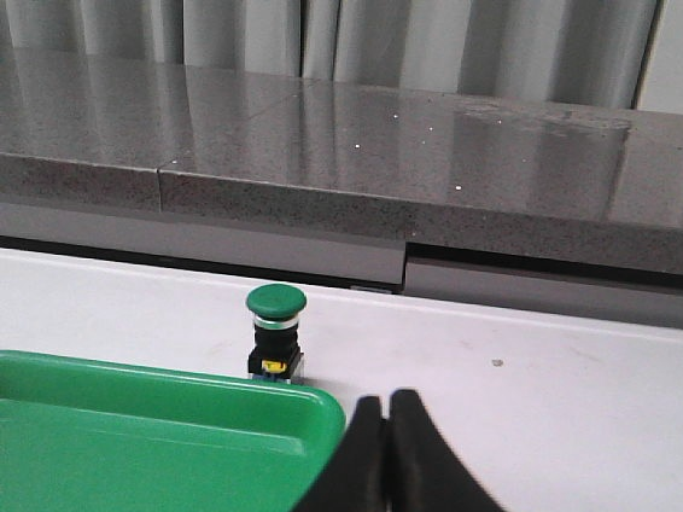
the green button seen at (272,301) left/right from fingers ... 75 mm left
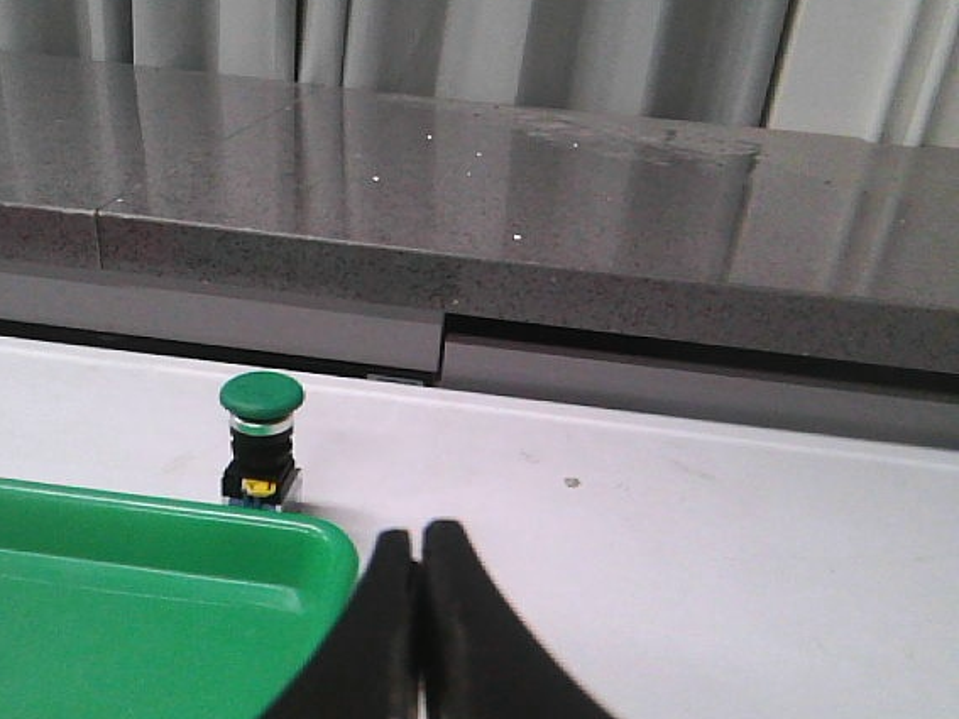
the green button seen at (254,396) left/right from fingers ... 76 mm left
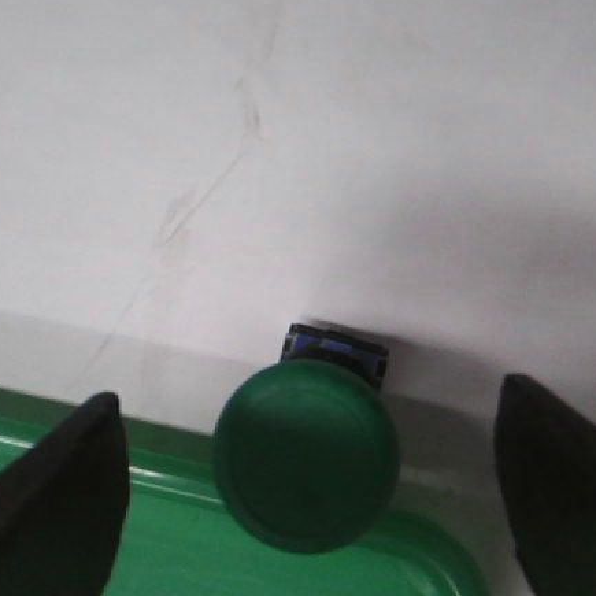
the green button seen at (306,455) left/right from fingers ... 3 mm left
